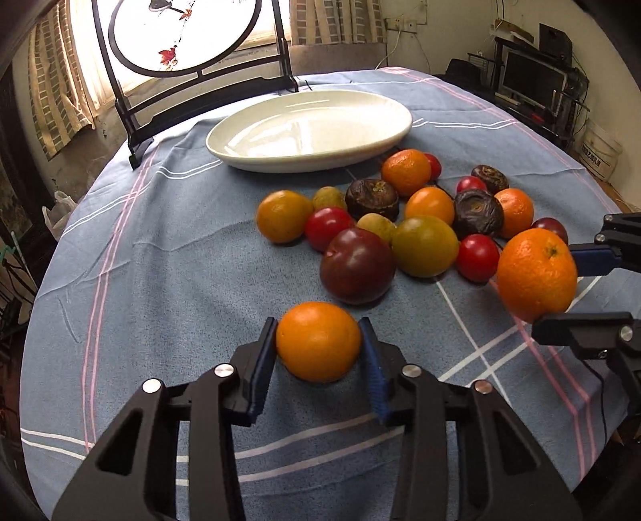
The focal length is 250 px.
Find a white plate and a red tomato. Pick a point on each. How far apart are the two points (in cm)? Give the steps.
White plate: pixel (310, 131), depth ≈ 28.9 cm
Red tomato: pixel (323, 225), depth ≈ 15.1 cm
Gap in the image plane ≈ 14.9 cm
Depth gap = 28.9 - 15.1 = 13.8 cm
Total distance = sqrt(gap in the image plane^2 + depth gap^2) = sqrt(14.9^2 + 13.8^2) = 20.3 cm
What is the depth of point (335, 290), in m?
0.126
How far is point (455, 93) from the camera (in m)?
0.413
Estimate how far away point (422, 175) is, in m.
0.178
